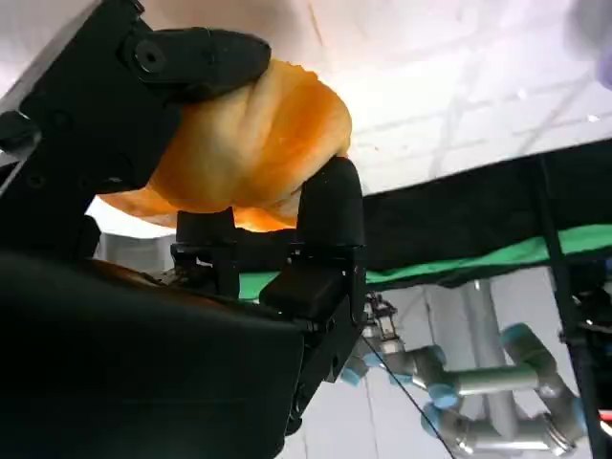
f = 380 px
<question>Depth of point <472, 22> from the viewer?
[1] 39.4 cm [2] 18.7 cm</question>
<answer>2</answer>
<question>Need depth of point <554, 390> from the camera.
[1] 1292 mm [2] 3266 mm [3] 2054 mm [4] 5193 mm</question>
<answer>1</answer>
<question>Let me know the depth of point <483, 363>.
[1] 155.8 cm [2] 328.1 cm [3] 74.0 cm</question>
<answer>1</answer>
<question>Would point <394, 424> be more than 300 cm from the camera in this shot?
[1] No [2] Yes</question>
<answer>1</answer>
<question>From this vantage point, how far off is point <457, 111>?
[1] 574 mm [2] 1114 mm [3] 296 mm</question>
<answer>3</answer>
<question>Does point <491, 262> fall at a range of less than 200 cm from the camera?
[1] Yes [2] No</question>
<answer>1</answer>
